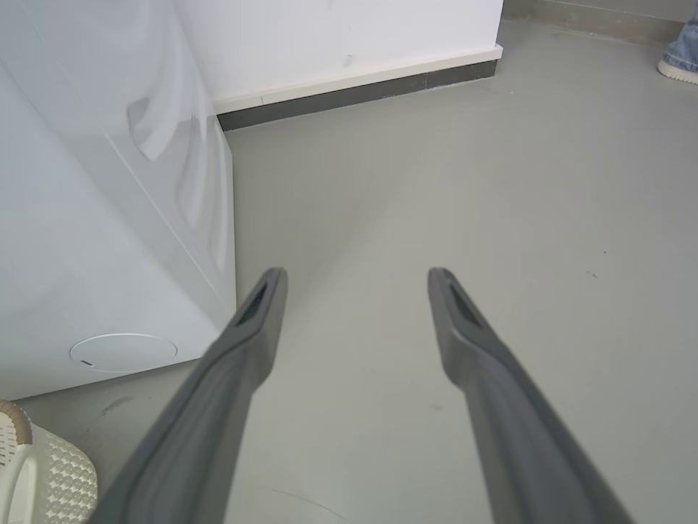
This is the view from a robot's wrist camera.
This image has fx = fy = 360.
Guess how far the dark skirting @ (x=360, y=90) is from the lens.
85.3 centimeters
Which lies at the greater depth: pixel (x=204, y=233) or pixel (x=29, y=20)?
pixel (x=204, y=233)
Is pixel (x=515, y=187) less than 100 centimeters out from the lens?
yes
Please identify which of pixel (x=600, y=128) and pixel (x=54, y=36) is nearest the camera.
pixel (x=54, y=36)
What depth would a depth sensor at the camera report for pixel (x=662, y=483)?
36.5 centimeters
